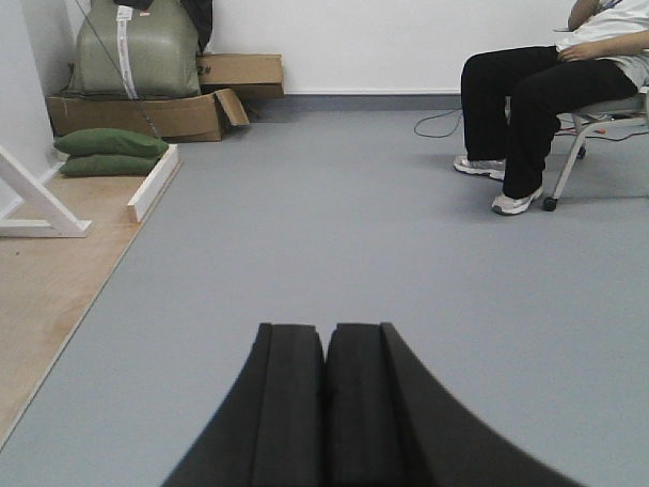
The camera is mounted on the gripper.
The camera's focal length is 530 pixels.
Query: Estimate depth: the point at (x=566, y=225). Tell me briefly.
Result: 2.03 m, roughly.
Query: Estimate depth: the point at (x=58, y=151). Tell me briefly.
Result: 2.48 m, roughly.
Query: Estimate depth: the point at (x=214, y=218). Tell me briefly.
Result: 2.10 m, roughly.
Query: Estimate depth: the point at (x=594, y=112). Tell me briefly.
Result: 1.99 m, roughly.
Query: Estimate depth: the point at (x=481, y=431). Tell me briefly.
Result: 0.09 m, roughly.
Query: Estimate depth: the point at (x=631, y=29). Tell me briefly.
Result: 1.91 m, roughly.
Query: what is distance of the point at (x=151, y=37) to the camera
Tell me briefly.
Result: Maybe 2.63 m.
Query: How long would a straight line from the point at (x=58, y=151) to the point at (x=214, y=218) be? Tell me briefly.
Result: Looks like 0.96 m.
